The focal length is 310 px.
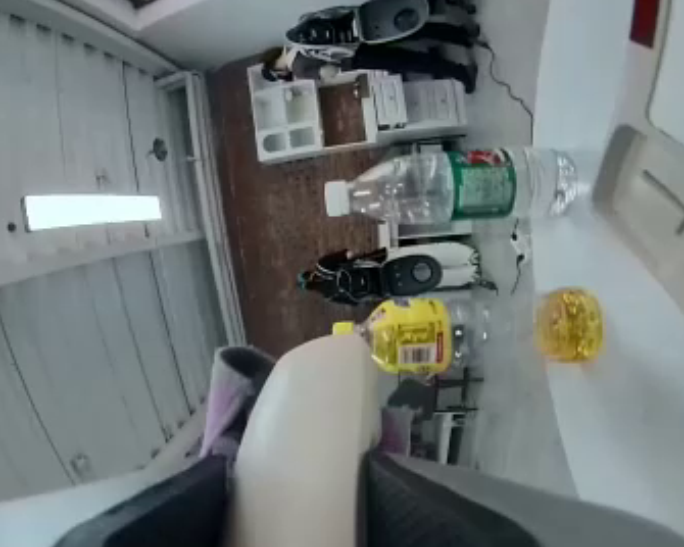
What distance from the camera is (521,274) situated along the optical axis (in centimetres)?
179.0

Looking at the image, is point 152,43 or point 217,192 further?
point 217,192

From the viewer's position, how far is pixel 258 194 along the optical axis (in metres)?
3.410

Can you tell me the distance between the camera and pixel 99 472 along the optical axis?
1604 millimetres

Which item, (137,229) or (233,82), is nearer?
(137,229)

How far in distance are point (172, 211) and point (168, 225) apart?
0.638 ft

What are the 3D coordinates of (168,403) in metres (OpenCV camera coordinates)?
(-1.740, 1.310, 2.612)

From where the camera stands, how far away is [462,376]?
2.916 meters

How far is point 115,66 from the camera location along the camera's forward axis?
2.142 meters

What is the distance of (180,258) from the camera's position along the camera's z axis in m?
3.115

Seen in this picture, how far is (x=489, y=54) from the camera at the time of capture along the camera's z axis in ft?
5.729

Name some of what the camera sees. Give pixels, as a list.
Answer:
- clear water bottle (452,184)

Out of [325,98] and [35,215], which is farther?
[325,98]

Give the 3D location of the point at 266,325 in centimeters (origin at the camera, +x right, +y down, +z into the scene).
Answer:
(-94.2, 65.1, 371.5)

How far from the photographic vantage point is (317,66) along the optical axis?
1902 millimetres

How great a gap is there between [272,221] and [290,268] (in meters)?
0.585

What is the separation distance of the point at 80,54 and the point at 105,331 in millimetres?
2385

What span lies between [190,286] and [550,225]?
11.697ft
